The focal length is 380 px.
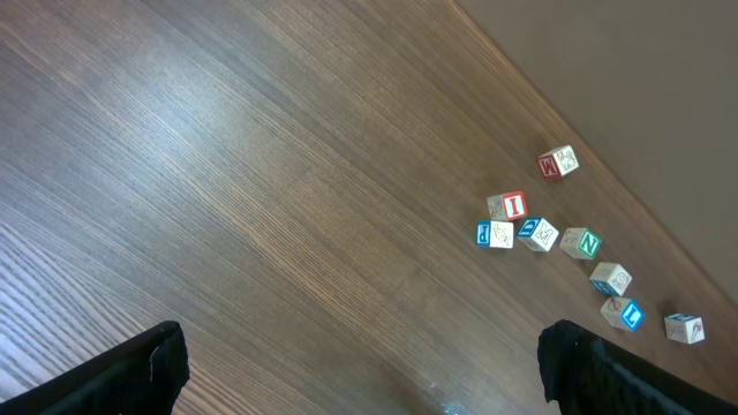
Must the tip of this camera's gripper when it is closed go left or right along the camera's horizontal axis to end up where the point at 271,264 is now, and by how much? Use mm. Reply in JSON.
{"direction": "left", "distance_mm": 102}

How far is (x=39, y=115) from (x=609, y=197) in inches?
26.24

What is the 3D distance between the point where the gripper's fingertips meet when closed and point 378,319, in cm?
33.2

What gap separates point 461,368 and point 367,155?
272mm

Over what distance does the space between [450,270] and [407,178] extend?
0.120 metres

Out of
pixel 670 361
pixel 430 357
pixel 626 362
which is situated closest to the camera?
pixel 626 362

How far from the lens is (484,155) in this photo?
0.469 m

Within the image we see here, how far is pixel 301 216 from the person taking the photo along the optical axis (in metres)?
0.402

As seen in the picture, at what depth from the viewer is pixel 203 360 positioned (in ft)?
1.198

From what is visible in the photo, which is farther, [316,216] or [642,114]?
[642,114]

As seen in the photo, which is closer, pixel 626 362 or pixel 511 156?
pixel 626 362

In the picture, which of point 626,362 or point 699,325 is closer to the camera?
point 626,362

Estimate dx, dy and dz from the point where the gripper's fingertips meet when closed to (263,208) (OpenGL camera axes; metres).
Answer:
(-0.111, 0.034, -0.297)

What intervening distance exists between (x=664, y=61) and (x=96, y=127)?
0.565 m

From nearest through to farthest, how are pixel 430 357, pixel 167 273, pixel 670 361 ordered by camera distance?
pixel 167 273 < pixel 430 357 < pixel 670 361

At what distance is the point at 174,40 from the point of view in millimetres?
382

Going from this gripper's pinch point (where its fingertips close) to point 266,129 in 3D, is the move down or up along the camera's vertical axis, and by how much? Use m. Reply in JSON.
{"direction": "up", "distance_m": 0.118}

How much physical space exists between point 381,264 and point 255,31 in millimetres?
290

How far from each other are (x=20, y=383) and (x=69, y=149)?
0.212 meters

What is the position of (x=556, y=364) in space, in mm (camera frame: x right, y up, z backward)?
(46, -38, -92)

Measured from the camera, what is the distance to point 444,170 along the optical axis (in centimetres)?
45.2

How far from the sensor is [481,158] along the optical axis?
1.531ft

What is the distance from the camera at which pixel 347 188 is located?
16.44 inches

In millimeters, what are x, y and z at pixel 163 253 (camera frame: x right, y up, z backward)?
(-203, -43, -363)

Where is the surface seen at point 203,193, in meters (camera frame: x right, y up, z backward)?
(-0.169, 0.016, -0.377)

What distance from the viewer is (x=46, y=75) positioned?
349 mm

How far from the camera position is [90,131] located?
355 mm
